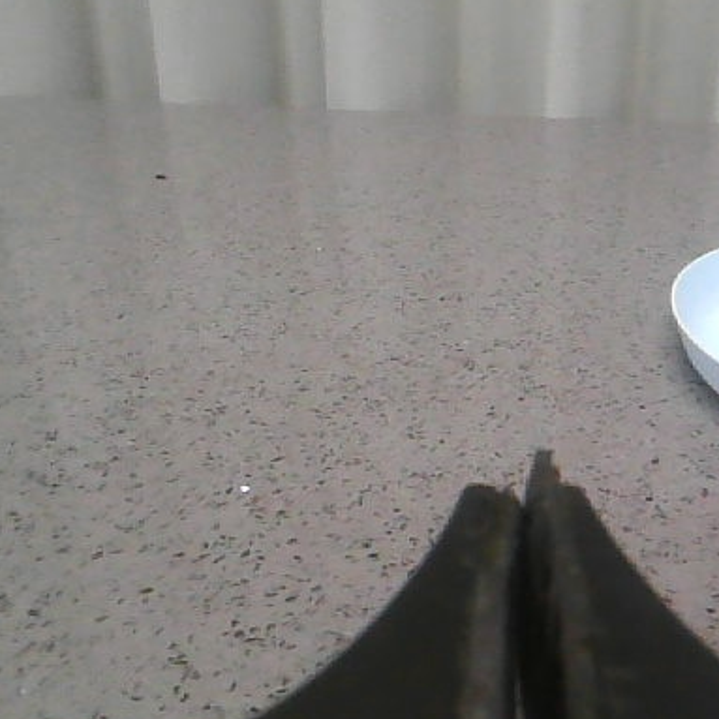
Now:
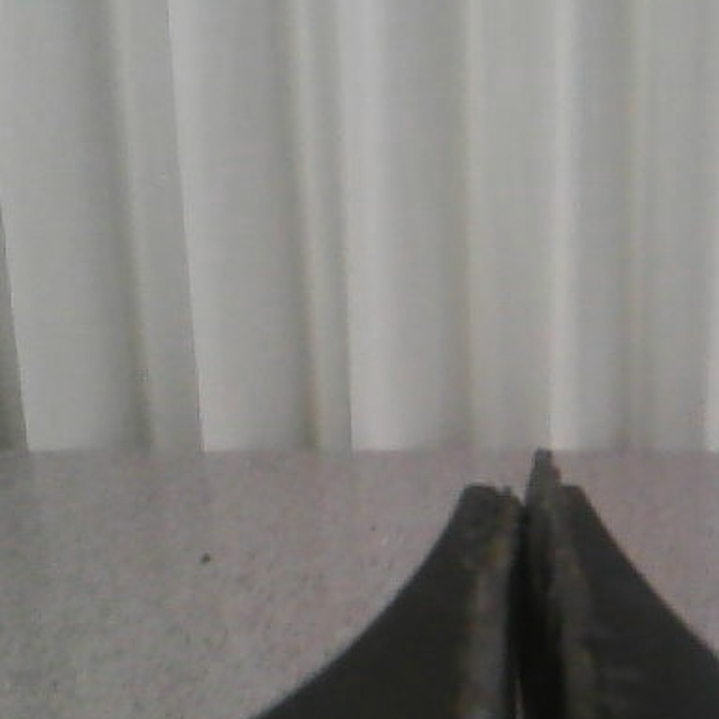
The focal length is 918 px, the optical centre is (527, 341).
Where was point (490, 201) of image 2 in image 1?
out of view
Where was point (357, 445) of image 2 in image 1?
[332, 106]
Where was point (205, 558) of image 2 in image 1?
[161, 182]
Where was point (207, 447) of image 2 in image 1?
[165, 99]
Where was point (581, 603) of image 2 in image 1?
on the gripper
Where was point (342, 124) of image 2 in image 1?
out of view
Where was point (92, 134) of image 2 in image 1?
out of view
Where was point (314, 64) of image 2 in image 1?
out of view
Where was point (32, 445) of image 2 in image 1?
out of view
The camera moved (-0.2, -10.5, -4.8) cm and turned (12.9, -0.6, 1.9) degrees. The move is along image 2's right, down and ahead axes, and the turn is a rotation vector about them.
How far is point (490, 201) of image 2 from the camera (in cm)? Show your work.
Match in image 1: out of view, so can't triangulate
Depth by eye ≈ 77.0 cm
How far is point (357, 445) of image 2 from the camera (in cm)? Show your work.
Match in image 1: (332, 106)
Lens distortion: small
Without the rotation = (332, 106) rotated by (-12.9, 0.6, -1.9) degrees = (344, 324)
Shift in y = 324 − 445 = -121 px
Pixels from centre = 324 − 341 = -17 px
Depth = (focal length × move down − pixels from centre × move ahead) ÷ shift = (918 × (-10.5) − (-17) × (-4.8)) ÷ (-121) = (-9639 − 81.6) ÷ (-121) = -9720.6 ÷ (-121) = 80.3 cm
